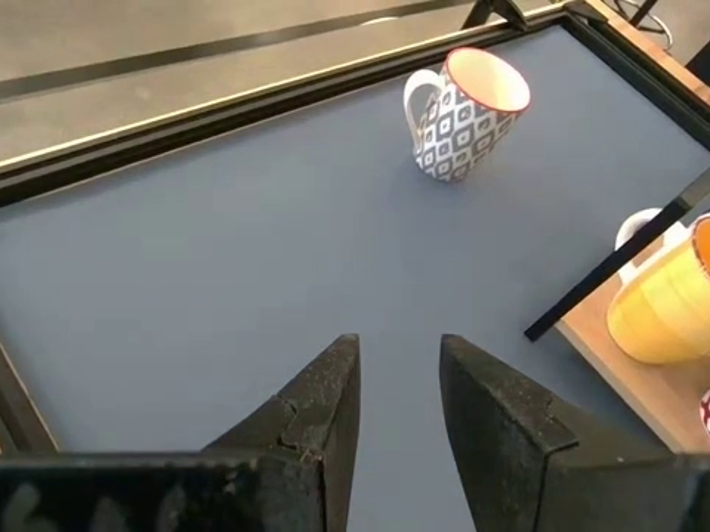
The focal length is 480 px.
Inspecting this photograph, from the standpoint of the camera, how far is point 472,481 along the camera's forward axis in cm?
8.4

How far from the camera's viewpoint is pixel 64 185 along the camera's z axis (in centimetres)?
37.0

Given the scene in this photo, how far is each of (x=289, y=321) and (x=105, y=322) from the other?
126mm

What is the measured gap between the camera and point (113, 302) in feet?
1.099

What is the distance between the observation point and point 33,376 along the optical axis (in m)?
0.297

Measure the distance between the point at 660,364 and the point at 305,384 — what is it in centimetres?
39.8

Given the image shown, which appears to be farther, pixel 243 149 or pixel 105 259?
pixel 243 149

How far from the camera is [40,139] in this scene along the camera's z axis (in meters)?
1.502

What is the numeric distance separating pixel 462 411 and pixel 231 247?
0.321 metres

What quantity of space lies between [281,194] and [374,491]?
0.252m

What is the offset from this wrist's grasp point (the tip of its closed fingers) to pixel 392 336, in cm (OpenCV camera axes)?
(1.9, 3.6, 27.2)

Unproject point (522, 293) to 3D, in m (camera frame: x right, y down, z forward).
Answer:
(0.156, 0.025, 0.442)

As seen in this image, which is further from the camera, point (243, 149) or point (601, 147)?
point (601, 147)

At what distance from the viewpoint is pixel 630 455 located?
0.056 metres

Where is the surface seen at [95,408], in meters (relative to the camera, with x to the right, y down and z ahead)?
(-0.162, 0.089, 0.297)

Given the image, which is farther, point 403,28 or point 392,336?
point 403,28

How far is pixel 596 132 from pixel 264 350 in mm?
527

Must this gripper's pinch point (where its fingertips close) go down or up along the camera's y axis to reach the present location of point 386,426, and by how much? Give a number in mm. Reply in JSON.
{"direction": "down", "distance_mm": 95}

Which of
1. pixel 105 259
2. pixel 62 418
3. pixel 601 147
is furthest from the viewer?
pixel 601 147

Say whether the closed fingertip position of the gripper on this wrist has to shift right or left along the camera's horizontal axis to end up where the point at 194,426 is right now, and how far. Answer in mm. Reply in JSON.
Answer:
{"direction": "left", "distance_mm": 114}

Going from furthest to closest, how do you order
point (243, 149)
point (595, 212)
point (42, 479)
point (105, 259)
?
1. point (595, 212)
2. point (243, 149)
3. point (105, 259)
4. point (42, 479)

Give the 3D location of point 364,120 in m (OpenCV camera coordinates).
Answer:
(0.010, -0.153, 0.506)

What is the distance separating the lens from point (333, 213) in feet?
1.412

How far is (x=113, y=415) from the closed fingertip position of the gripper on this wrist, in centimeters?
25.9

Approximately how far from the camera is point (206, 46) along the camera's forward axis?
192.5 centimetres

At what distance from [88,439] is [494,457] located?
0.951ft

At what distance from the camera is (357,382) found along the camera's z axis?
90 millimetres
